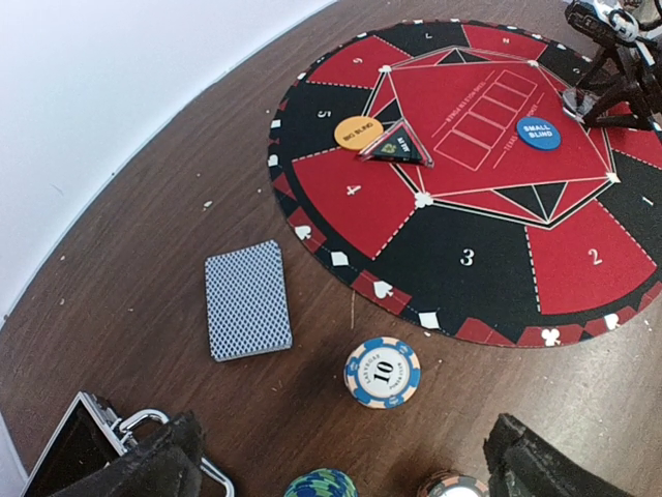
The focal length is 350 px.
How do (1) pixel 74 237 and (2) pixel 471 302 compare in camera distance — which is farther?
(1) pixel 74 237

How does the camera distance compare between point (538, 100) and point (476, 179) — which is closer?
point (476, 179)

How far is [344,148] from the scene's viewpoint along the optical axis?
0.328 meters

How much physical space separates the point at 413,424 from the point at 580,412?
12.4cm

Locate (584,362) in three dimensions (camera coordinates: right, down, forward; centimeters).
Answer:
(18.0, 7.6, 20.6)

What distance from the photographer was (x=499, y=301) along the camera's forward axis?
0.238m

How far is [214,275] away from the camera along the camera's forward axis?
26.7 cm

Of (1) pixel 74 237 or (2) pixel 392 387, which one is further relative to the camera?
(1) pixel 74 237

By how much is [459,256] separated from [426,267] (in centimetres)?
2.8

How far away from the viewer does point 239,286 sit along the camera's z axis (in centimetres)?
26.1

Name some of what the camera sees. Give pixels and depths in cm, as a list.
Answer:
- dark wooden worktop [134,269]: 30.5 cm
- lattice-backed rectangular card deck [246,300]: 25.4 cm

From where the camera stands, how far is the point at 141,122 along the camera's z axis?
405 mm

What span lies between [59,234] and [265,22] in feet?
1.469

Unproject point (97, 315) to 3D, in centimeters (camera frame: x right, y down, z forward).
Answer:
(-24.3, 5.6, 28.8)

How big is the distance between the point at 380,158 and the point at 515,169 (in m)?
0.129

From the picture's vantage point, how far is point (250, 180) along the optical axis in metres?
0.330

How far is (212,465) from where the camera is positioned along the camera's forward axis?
207 millimetres

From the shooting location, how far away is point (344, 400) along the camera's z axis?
22.6 centimetres
